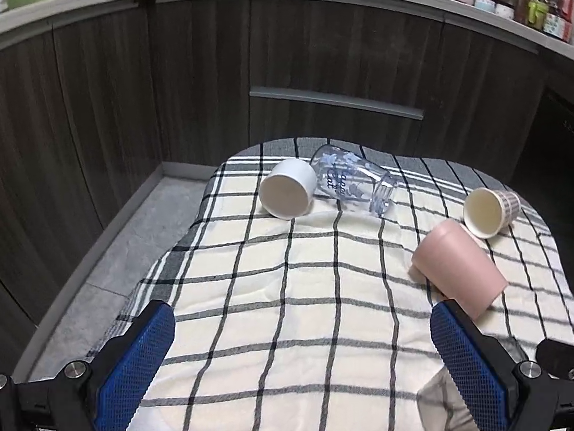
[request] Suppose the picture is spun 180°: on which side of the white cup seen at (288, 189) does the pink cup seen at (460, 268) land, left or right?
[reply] left
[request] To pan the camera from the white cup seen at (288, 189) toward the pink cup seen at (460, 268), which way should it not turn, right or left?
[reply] left
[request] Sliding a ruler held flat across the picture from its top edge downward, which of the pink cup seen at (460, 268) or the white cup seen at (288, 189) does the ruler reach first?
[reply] the white cup
